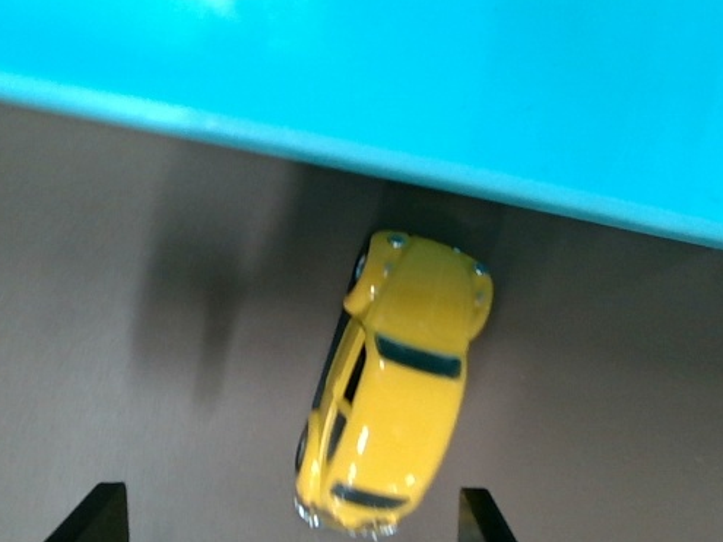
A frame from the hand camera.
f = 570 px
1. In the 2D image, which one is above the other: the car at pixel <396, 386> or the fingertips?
the car at pixel <396, 386>
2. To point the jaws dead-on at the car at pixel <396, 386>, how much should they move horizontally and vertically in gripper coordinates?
3.1 cm to the right; 2.7 cm up
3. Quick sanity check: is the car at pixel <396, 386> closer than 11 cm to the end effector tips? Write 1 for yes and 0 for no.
1
